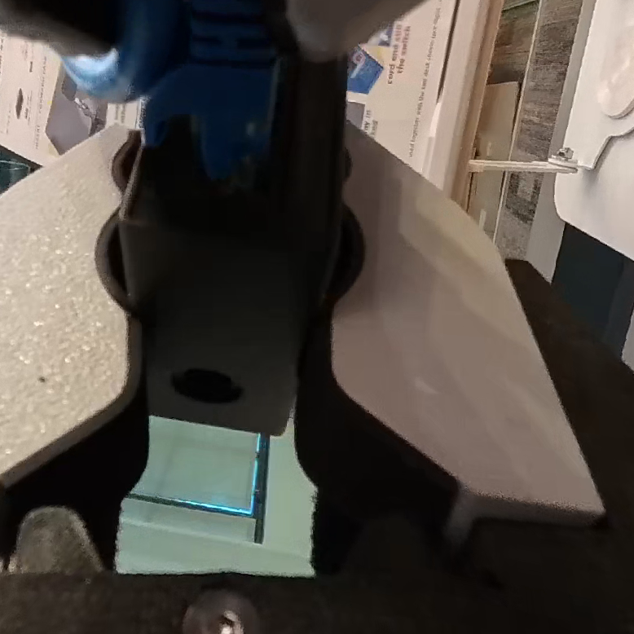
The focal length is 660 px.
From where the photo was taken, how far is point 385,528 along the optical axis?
6.6 cm

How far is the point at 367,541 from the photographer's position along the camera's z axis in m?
0.066

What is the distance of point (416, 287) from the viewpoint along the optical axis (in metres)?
0.091

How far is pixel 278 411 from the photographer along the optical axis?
0.102 metres

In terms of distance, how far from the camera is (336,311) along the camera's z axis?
0.086 meters
